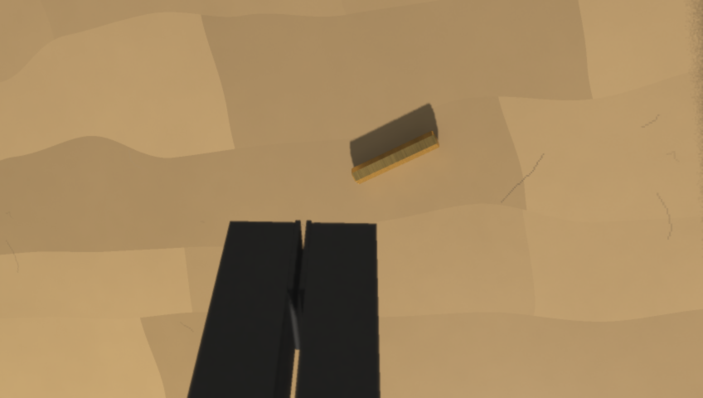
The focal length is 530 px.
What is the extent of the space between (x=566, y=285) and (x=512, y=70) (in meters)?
0.101

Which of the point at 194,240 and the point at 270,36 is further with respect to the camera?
the point at 194,240

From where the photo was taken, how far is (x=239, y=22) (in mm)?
261

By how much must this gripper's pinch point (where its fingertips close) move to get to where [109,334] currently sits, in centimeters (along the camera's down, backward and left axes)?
(7.0, -20.7, 13.5)

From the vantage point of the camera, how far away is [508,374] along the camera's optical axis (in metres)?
0.256

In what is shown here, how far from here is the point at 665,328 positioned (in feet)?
0.771

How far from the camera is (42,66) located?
294 millimetres

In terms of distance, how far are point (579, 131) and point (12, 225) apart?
320mm

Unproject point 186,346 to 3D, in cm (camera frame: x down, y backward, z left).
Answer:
(8.4, -30.1, 9.5)

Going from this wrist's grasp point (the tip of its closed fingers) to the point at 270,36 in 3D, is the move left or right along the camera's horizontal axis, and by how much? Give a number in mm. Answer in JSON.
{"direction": "left", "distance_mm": 31}

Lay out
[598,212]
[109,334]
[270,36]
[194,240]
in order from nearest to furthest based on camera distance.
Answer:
[598,212] < [270,36] < [194,240] < [109,334]

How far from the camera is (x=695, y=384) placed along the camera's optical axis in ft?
0.773

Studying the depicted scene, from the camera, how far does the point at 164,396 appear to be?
0.311 metres

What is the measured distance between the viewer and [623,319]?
23.9cm

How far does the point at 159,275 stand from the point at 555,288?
8.26 inches

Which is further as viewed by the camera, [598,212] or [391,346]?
[391,346]

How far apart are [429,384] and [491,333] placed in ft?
0.138

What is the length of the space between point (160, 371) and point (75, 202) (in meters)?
0.110

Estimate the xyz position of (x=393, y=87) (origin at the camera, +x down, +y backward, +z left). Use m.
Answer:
(-0.052, -0.248, -0.020)

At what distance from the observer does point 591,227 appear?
23.6cm

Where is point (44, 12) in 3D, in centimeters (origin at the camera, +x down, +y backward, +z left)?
(-10.2, -28.8, 16.8)

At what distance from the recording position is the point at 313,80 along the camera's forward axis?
10.10 inches

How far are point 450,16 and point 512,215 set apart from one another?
0.309 feet

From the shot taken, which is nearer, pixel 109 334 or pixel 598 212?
pixel 598 212

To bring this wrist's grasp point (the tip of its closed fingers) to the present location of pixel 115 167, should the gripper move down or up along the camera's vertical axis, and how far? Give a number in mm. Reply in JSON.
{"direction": "up", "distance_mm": 29}

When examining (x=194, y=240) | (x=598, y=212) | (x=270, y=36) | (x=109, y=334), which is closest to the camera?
(x=598, y=212)

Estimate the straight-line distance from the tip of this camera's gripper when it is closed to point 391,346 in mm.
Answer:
177
